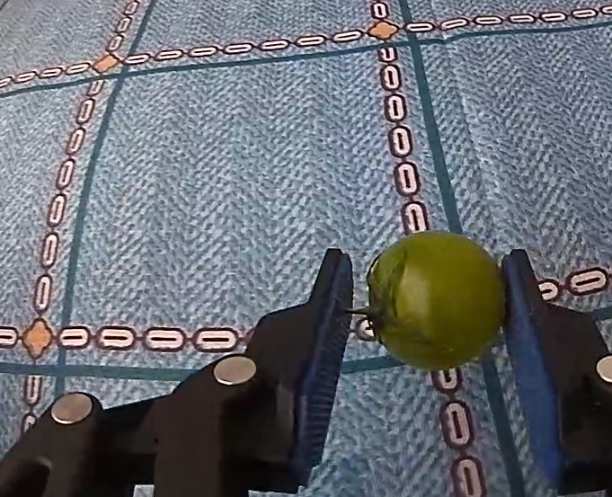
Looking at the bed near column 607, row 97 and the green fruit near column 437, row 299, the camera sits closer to the green fruit.
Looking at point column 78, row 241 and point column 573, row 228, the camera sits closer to point column 573, row 228.
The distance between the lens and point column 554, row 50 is 7.9 inches.
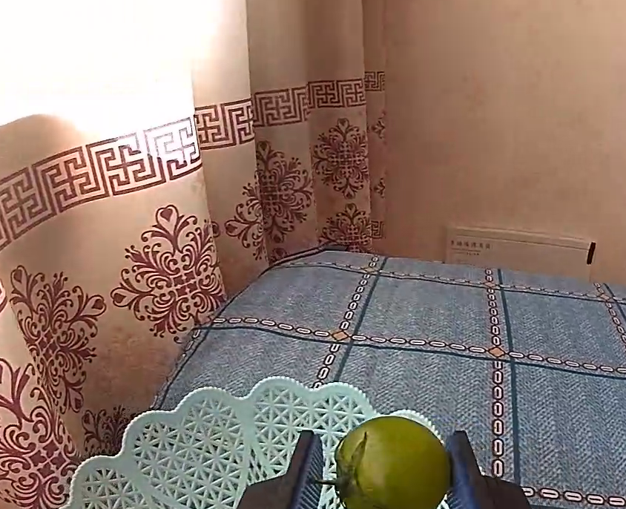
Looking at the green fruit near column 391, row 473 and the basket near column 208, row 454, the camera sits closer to the green fruit.
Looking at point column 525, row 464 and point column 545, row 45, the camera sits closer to point column 525, row 464.
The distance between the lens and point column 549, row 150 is 40.4 inches.
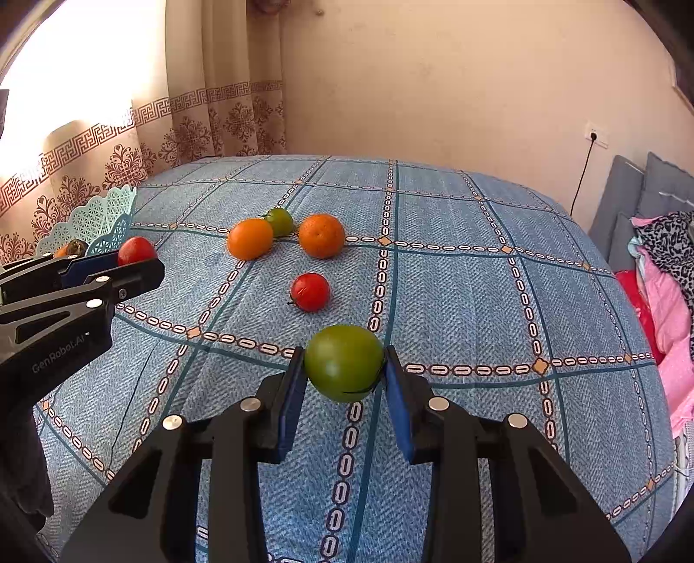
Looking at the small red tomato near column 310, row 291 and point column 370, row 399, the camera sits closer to point column 370, row 399.
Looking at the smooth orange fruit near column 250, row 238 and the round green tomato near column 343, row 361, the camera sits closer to the round green tomato.
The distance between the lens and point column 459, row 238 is 9.9 inches.
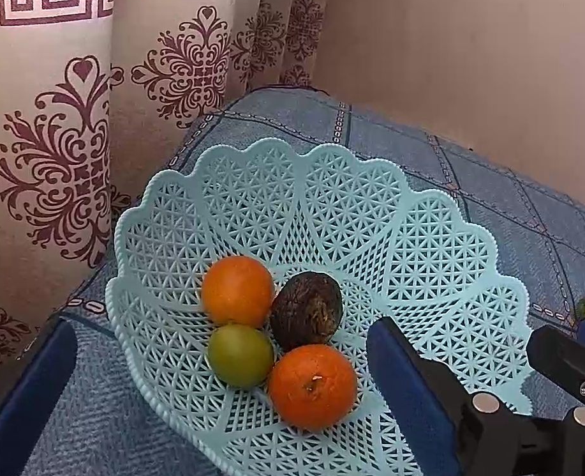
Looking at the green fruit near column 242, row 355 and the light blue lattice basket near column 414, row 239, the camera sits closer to the green fruit.
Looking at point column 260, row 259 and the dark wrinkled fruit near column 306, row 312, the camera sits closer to the dark wrinkled fruit near column 306, row 312.
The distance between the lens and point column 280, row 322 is 7.4 inches.
